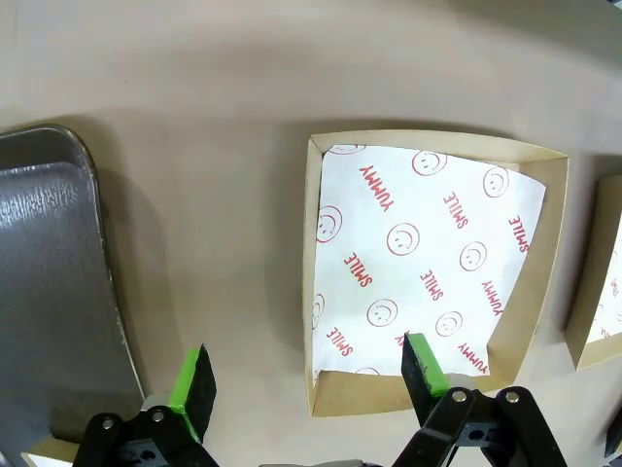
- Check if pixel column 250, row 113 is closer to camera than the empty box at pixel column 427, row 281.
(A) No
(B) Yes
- B
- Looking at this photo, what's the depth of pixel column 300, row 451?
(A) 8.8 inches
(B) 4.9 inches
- A
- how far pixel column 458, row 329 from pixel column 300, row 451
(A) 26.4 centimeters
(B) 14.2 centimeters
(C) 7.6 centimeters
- B
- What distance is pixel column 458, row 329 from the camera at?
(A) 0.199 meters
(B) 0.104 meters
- A
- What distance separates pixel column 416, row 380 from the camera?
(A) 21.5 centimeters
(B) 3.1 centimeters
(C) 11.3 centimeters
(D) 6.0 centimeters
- C
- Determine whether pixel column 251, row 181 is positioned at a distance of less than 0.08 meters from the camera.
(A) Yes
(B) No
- B
